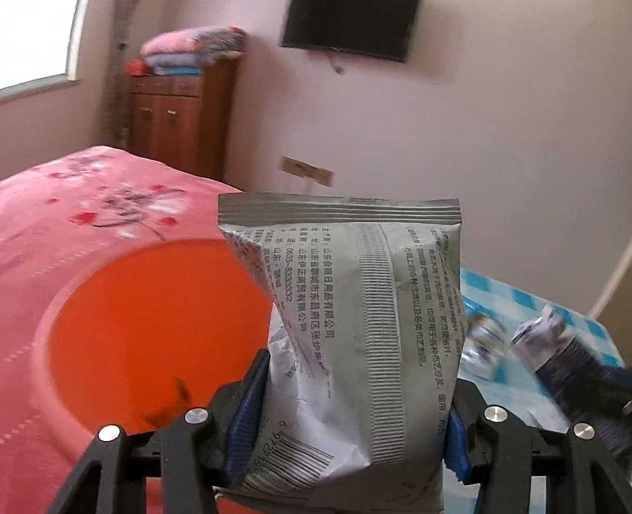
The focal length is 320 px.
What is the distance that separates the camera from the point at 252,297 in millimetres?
288

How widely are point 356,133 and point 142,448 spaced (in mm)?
1681

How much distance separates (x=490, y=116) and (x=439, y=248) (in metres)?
1.493

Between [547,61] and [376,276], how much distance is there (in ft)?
5.276

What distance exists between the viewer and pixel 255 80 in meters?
1.719

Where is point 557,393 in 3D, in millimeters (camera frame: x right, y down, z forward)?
(122, 69, 115)

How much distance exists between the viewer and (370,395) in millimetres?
74

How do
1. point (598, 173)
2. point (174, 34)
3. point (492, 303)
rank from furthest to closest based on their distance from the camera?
point (174, 34)
point (598, 173)
point (492, 303)

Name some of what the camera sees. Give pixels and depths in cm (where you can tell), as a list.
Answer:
- orange bin (146, 329)
- grey packet (351, 350): 7.9 cm

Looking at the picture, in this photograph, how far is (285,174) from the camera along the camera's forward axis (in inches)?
74.12

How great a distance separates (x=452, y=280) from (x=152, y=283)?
0.248 meters

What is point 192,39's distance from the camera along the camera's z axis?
1330 mm

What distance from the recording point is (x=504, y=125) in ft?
3.879

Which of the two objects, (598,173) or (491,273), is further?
(491,273)

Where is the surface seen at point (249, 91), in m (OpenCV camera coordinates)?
(-0.435, -1.040, 1.772)

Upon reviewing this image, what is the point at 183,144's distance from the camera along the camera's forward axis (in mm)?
1800

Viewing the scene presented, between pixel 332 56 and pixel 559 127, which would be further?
pixel 332 56

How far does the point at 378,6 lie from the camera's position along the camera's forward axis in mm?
1136
